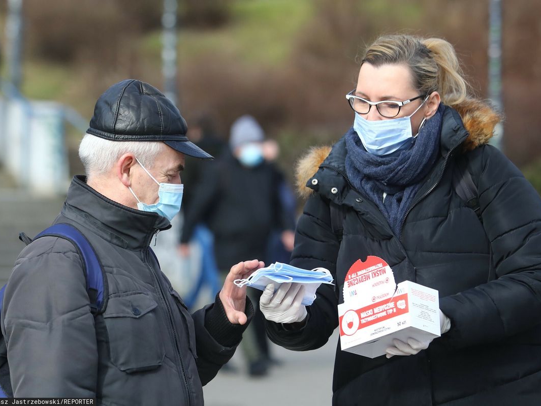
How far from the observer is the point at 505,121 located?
663 cm

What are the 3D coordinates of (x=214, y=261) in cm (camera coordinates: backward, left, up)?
(-1725, 54, -56)

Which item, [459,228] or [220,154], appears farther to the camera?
[220,154]

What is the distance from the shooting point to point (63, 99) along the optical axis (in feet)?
259

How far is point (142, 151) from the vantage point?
555 centimetres

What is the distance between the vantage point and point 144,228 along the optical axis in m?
5.58

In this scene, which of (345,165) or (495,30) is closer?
(345,165)

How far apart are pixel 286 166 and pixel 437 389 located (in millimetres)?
37566

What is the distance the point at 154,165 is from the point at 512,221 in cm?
115

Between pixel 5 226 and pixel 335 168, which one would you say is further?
pixel 5 226

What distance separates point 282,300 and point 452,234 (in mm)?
593

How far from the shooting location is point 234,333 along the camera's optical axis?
6.21 meters

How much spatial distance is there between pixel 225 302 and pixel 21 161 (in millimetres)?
24036

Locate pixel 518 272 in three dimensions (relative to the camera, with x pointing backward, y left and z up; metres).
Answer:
(-5.68, -0.78, -0.22)

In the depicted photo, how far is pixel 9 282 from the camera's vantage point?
488 centimetres

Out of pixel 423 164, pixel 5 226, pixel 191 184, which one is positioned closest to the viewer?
pixel 423 164

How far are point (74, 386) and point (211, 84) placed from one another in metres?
60.2

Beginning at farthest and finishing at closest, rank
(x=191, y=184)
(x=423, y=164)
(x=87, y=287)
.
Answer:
1. (x=191, y=184)
2. (x=423, y=164)
3. (x=87, y=287)

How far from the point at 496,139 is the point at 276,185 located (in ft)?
38.8

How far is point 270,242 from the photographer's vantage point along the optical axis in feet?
55.9

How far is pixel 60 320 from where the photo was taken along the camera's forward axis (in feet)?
15.6

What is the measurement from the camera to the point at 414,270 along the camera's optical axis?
588 cm

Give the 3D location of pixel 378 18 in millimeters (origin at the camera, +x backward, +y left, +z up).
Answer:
(-71914, -4317, 7377)
